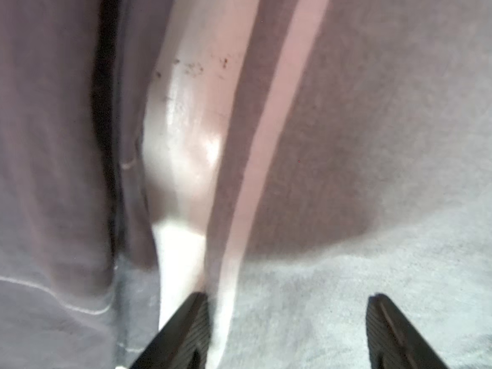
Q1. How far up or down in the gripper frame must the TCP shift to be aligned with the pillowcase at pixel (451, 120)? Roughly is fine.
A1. up: 57 millimetres

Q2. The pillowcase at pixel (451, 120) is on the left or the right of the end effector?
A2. right

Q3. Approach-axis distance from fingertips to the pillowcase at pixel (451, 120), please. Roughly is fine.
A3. 17 millimetres

